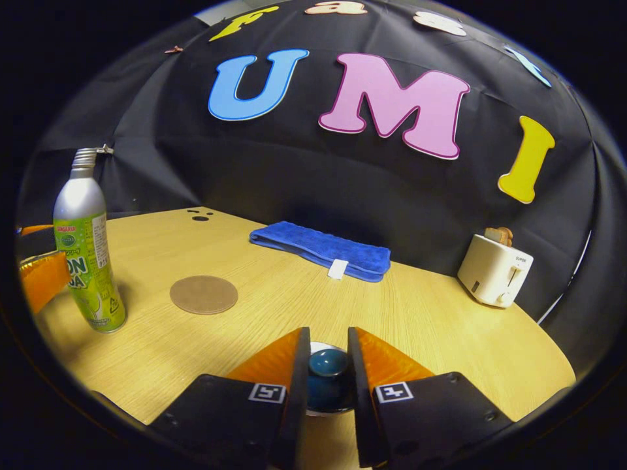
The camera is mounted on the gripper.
[request] How far are the white toaster at pixel <494, 277> and the blue towel at pixel <322, 250> from each other?
[reply] 450 mm
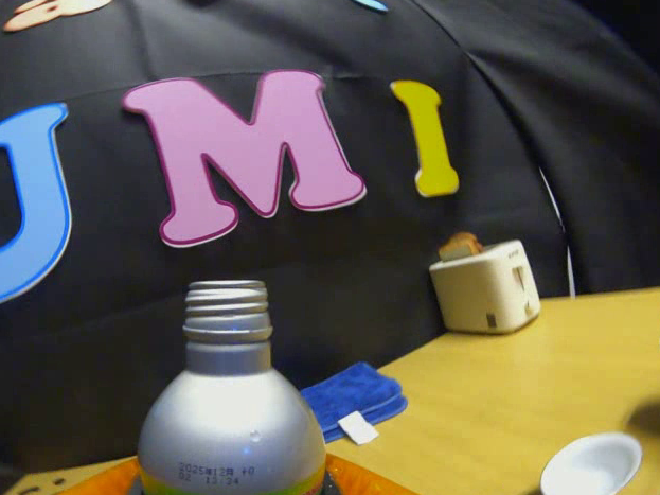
[request] How far are the surface at <393, 358> and the surface at <180, 223> from each other?
[reply] 470 mm
